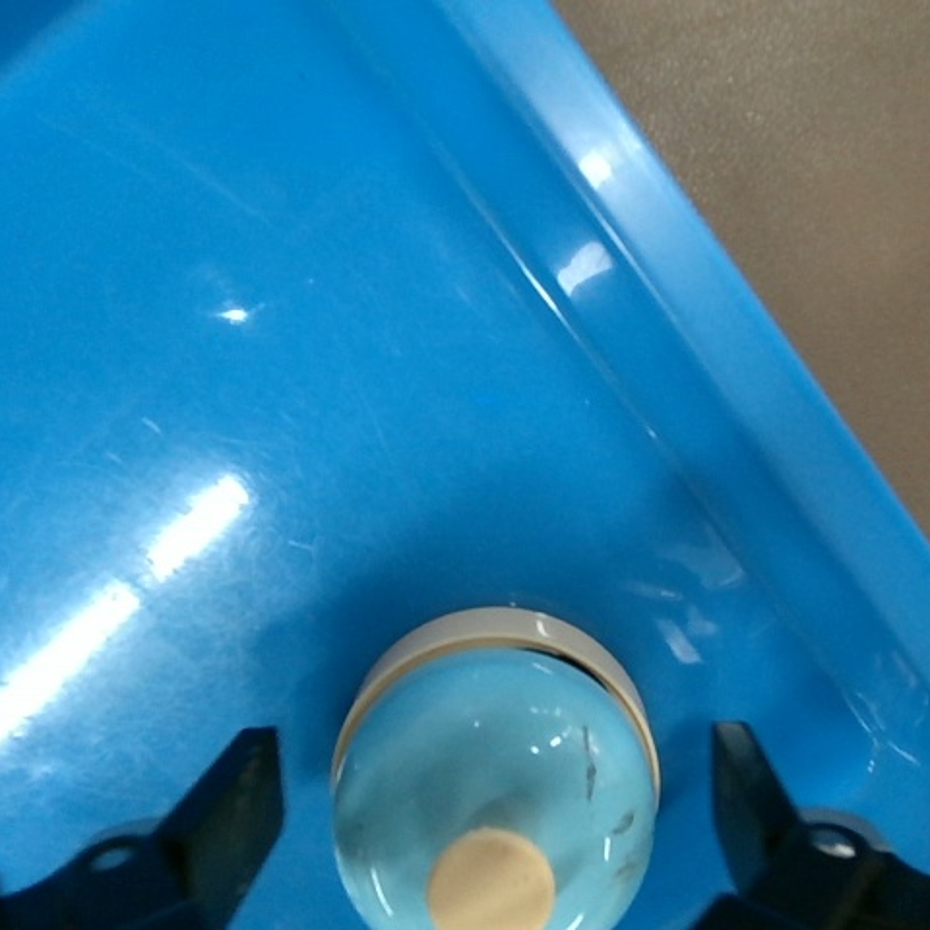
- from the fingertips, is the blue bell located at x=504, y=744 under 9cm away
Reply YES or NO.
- YES
